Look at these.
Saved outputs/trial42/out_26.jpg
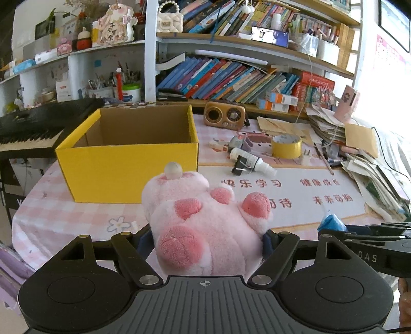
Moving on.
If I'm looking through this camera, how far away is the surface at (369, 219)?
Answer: 325 mm
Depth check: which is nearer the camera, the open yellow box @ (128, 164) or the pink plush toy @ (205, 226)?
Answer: the pink plush toy
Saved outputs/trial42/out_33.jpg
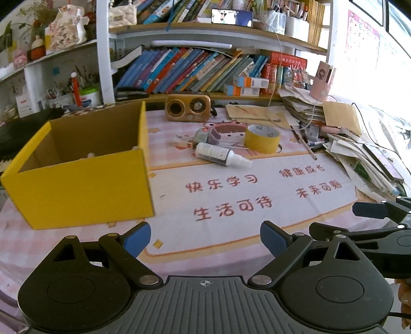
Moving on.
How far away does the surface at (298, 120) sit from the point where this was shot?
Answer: 627 mm
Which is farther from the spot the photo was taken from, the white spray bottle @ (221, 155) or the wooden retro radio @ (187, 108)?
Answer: the wooden retro radio
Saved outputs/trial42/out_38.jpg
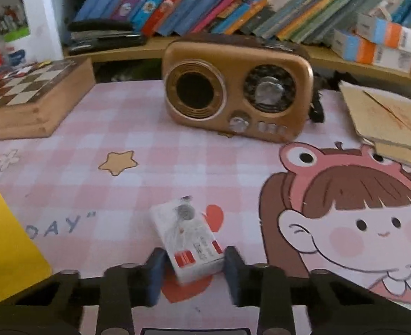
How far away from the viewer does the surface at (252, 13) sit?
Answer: 389 mm
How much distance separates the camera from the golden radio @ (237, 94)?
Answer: 232 mm
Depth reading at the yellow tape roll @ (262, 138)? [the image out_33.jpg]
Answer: 424 mm
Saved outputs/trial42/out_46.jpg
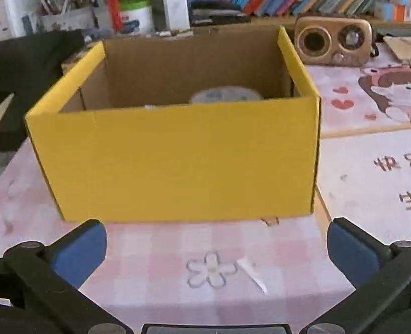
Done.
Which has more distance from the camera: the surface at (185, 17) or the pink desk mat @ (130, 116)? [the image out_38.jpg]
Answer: the surface at (185, 17)
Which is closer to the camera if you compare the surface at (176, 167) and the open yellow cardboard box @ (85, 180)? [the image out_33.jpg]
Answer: the open yellow cardboard box @ (85, 180)
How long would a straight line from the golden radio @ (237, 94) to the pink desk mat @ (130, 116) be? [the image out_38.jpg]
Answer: 128 mm
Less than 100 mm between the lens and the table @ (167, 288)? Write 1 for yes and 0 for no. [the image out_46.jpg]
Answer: 0
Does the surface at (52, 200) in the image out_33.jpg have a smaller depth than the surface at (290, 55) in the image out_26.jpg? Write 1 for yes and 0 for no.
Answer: 1
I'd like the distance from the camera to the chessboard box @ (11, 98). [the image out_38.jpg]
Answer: 262 mm
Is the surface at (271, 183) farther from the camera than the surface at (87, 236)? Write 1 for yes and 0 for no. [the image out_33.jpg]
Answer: 1
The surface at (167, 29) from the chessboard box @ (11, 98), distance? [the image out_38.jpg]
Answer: 263 mm
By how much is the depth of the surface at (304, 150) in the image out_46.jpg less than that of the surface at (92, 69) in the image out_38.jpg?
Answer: 75 mm
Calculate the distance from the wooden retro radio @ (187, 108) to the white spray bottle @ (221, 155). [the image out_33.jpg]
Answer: 241 mm
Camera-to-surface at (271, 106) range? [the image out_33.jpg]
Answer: 704 mm
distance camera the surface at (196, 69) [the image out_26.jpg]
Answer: 706 mm
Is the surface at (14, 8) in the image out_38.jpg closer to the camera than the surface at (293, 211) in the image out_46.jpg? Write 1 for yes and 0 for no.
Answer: 0
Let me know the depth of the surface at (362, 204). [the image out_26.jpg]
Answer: 367 mm
